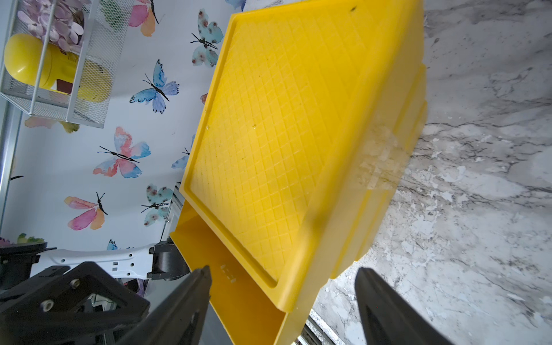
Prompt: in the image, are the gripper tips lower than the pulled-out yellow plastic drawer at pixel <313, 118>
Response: Yes.

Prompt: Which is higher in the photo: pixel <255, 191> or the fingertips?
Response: In the photo, pixel <255, 191> appears higher than the fingertips.

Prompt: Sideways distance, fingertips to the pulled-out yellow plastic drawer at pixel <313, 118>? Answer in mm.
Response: The side offset from the fingertips to the pulled-out yellow plastic drawer at pixel <313, 118> works out to 25 mm to the right.

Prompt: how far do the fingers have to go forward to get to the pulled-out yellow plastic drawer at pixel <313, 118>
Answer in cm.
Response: The forward offset of the pulled-out yellow plastic drawer at pixel <313, 118> from the gripper's fingertips along the approach axis is 7.8 cm.

